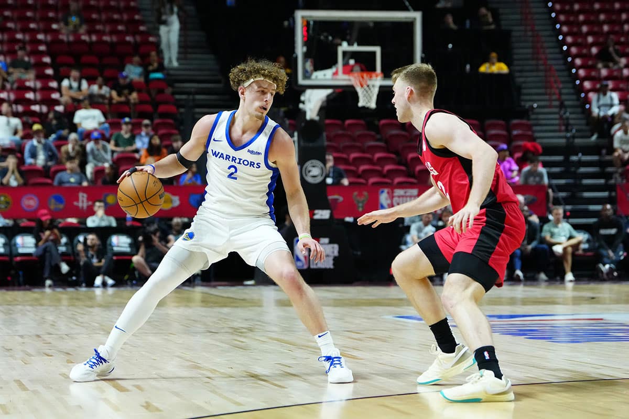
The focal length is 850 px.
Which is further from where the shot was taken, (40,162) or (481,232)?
(40,162)

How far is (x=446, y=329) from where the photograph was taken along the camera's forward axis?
16.0 ft

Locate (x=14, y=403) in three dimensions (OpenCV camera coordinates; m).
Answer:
(-1.48, 0.95, 4.18)

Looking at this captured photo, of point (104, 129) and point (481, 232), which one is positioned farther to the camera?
point (104, 129)

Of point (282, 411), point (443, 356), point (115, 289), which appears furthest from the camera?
point (115, 289)

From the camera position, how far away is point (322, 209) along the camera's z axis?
44.5 feet

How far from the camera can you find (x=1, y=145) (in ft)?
51.6

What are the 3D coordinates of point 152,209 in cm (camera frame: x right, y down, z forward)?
(-102, 0, 536)

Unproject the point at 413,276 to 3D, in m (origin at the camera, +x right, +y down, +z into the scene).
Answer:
(0.57, 0.39, 4.86)

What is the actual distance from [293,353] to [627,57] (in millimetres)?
18287

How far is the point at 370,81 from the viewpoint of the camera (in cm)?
1352

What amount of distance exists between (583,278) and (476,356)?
11994 millimetres

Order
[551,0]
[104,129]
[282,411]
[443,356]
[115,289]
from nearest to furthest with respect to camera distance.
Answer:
[282,411] < [443,356] < [115,289] < [104,129] < [551,0]

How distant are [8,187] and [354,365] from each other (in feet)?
31.7

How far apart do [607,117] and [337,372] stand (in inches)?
642

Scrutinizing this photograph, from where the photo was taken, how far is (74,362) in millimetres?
5594

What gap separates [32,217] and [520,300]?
774cm

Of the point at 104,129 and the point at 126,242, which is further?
the point at 104,129

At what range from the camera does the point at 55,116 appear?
16.8 m

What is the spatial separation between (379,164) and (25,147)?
6.80 meters

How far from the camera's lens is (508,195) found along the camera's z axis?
4.58m

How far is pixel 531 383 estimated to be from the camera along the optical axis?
473 cm

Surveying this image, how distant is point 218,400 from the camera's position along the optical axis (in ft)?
13.8
